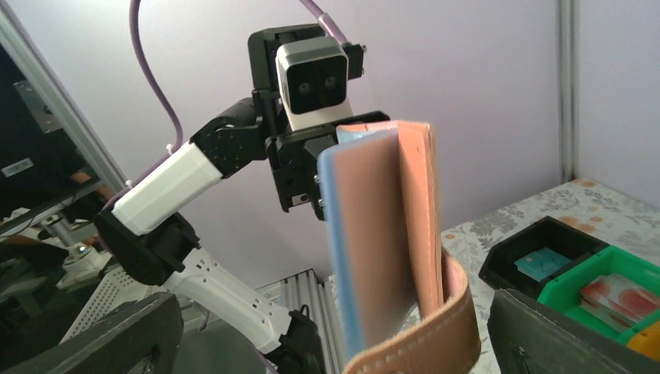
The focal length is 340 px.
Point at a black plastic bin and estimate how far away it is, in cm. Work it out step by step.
Location: (551, 234)
Opposite edges: (493, 287), (575, 228)
Size in pixels = sqrt((575 - 493)^2 + (287 - 228)^2) = 101 px
Physical size ≈ 18.5 cm
Depth = focal length * physical size / size in pixels = 340 * 18.5 / 101 = 62.3 cm
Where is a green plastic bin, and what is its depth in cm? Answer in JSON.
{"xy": [612, 260], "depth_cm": 55.2}
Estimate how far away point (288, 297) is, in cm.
82.4
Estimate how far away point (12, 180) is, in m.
0.707
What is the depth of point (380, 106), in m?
0.731
